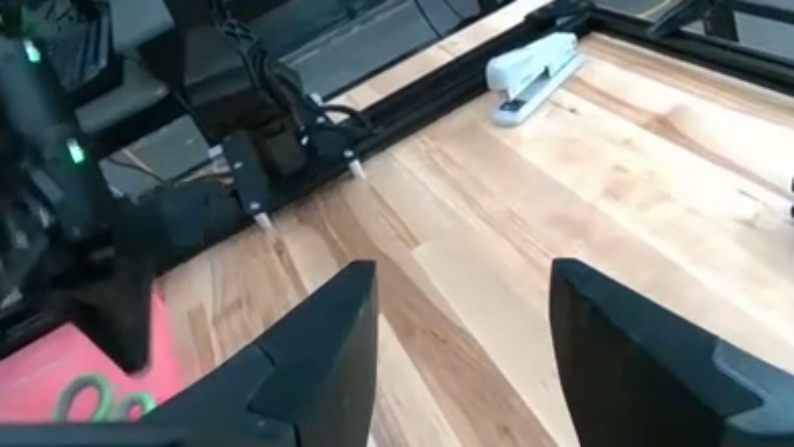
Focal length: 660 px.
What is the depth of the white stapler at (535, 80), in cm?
66.0
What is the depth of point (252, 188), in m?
0.661
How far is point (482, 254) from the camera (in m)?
0.504
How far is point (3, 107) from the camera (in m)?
0.310
